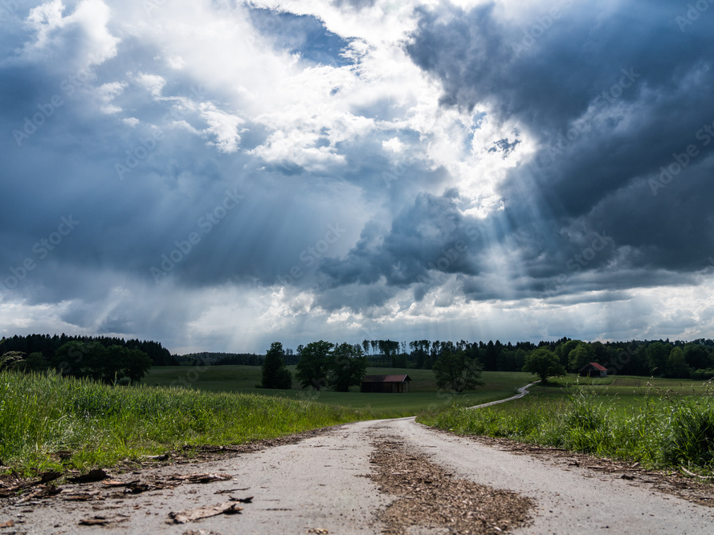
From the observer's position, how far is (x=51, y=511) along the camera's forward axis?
3.67m

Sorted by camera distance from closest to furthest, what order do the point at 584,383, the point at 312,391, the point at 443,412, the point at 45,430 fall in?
the point at 45,430 → the point at 584,383 → the point at 443,412 → the point at 312,391

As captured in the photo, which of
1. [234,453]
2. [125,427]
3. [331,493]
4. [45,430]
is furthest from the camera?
[125,427]

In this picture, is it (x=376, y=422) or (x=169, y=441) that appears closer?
(x=169, y=441)

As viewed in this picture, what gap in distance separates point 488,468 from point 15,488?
592 centimetres

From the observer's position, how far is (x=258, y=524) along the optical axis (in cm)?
319

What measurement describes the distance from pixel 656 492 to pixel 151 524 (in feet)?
17.2

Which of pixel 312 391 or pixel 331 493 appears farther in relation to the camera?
pixel 312 391

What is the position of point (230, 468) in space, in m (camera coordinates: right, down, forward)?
(-1.86, 2.97, 6.20)

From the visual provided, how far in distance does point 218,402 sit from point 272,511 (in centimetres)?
1494

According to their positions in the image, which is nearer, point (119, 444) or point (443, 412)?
point (119, 444)

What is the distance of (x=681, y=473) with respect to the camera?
5580mm

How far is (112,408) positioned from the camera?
35.2 ft

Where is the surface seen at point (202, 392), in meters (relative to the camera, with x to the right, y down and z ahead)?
(-7.32, 6.00, 20.13)

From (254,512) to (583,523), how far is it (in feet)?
9.11

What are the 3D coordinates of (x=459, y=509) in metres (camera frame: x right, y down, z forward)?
(0.94, 2.21, 3.73)

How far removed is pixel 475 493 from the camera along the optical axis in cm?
441

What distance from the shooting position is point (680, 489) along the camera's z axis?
4755 mm

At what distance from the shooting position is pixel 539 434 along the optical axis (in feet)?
33.5

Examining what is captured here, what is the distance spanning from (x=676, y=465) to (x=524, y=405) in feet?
31.0

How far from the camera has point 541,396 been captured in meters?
60.4

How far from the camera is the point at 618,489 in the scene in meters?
4.75

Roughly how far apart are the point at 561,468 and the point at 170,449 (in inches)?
278
